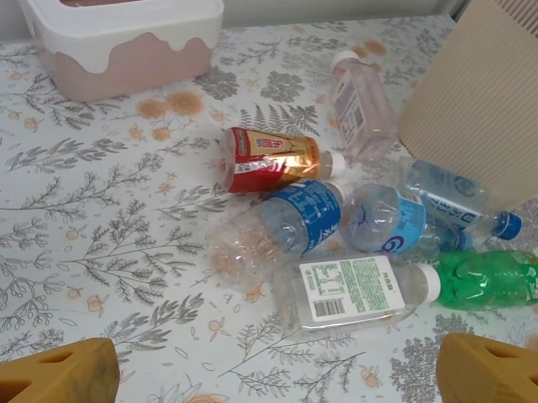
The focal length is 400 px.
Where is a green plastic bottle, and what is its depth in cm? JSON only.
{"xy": [479, 281], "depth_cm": 38.2}
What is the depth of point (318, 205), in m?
0.36
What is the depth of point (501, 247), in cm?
49.1
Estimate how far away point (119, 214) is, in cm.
37.0
